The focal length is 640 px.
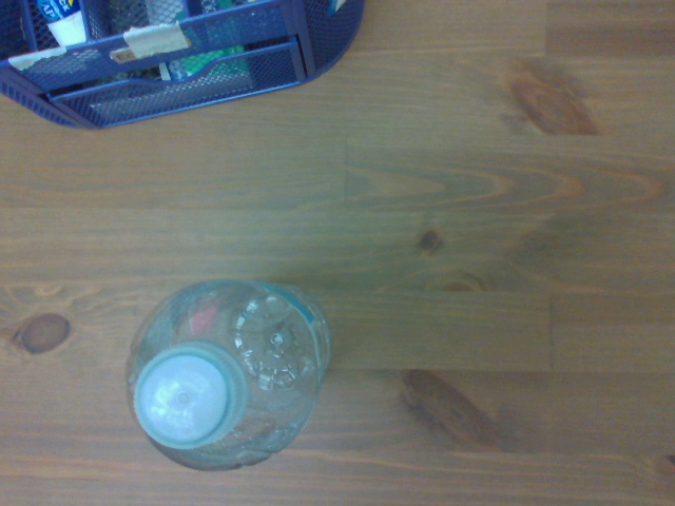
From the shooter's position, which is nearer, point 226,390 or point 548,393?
point 226,390

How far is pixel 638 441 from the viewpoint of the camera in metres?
0.358

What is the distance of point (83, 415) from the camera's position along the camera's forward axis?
1.183ft

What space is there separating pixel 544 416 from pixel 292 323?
0.661ft

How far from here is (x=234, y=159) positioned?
1.204 ft

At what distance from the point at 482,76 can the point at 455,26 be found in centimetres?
3.3

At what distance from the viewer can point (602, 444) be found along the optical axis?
1.173 feet

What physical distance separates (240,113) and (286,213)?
0.208 ft

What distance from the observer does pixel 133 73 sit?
311mm

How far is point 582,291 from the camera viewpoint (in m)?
0.362

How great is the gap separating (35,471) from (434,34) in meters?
0.334

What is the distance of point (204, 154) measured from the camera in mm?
367

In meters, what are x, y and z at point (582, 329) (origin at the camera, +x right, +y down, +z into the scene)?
(0.136, 0.046, 0.361)

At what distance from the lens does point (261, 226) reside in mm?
365

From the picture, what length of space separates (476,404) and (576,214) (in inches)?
4.77

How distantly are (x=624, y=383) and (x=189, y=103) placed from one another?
0.948ft

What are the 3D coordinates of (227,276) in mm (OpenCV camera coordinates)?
(-64, 17, 364)

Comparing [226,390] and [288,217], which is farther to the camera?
[288,217]

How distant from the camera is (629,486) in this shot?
356 millimetres

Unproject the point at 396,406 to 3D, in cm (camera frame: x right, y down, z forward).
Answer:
(3.2, 8.9, 35.9)

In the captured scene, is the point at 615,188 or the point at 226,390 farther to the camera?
the point at 615,188
